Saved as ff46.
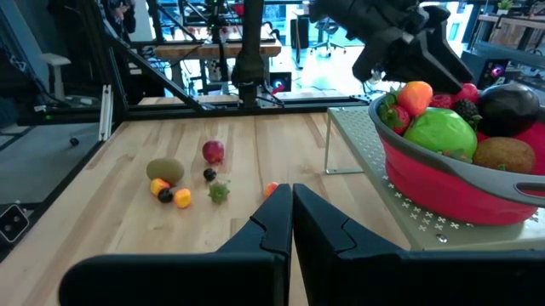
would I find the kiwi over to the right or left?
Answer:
left
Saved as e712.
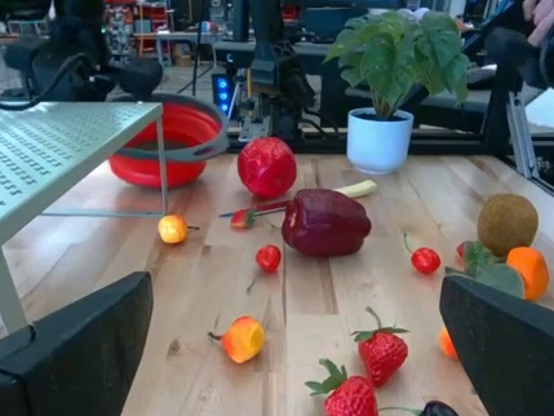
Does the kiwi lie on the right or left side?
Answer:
right
